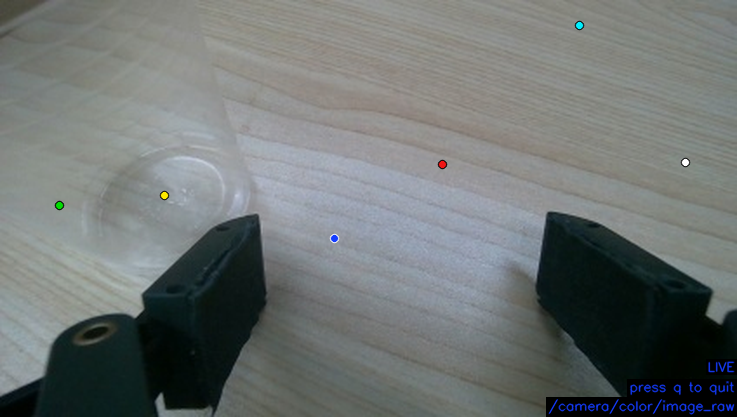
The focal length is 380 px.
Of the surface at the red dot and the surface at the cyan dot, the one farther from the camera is the surface at the cyan dot.
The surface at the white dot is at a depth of twelve centimetres.
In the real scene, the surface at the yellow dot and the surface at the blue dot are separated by six centimetres, point to point.
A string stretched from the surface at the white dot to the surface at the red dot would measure eight centimetres.
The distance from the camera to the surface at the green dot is twelve centimetres.
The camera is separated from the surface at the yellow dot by twelve centimetres.
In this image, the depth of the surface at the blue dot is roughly eleven centimetres.
